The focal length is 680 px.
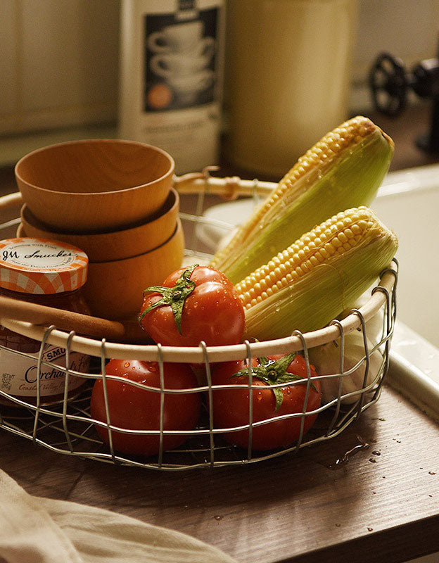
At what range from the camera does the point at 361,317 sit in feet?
1.70

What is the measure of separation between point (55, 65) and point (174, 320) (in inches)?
30.8

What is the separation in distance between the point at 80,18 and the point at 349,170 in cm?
69

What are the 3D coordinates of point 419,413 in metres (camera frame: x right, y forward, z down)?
(0.18, 0.62, 0.12)

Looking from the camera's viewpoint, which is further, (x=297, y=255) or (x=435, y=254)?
(x=435, y=254)

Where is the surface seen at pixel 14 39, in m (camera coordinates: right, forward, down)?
(-0.32, 1.08, -0.38)

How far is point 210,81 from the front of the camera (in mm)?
1100

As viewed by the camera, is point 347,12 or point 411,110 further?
point 411,110

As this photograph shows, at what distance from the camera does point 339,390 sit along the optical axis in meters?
0.52

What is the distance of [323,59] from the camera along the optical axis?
111cm

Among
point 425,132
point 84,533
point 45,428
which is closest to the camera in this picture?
point 84,533

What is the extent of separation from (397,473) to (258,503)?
4.7 inches

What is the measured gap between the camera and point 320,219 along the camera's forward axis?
647mm

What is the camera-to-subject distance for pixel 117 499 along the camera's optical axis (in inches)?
19.9

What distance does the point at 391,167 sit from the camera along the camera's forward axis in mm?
1240

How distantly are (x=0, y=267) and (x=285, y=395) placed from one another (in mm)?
237

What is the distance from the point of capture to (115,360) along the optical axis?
1.76 ft

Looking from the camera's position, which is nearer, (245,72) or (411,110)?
(245,72)

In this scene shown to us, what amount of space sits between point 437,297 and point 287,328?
44 centimetres

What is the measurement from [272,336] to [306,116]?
26.3 inches

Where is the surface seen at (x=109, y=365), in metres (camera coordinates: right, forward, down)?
(-0.09, 0.53, 0.07)

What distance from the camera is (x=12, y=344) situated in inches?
21.3

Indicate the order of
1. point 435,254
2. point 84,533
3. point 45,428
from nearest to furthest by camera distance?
point 84,533 < point 45,428 < point 435,254
